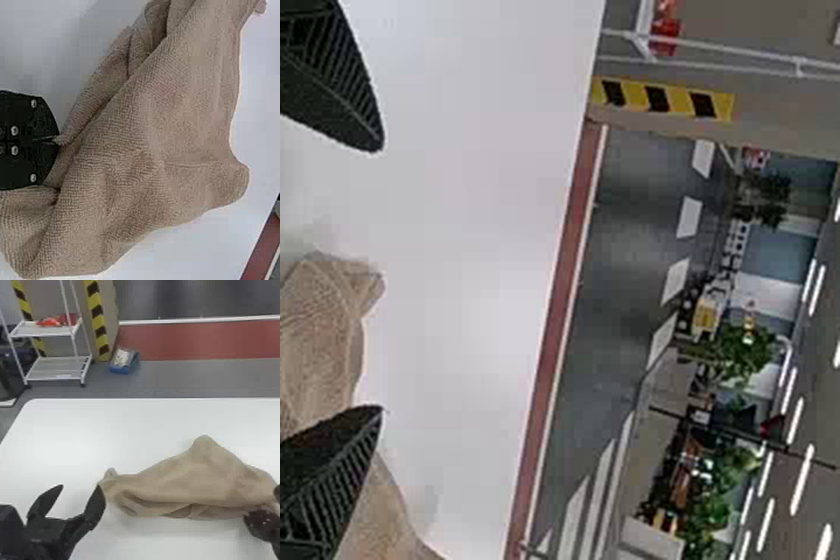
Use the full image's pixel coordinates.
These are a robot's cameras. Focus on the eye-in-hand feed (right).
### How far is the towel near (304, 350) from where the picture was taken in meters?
approx. 0.25 meters

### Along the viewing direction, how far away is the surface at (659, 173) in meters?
approx. 4.82 meters

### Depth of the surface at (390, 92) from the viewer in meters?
approx. 0.29 meters

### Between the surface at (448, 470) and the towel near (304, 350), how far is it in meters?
approx. 0.26 meters

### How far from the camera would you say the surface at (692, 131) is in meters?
approx. 2.47 meters

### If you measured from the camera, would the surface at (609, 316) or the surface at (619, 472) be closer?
the surface at (609, 316)

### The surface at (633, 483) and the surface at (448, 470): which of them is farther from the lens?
the surface at (633, 483)

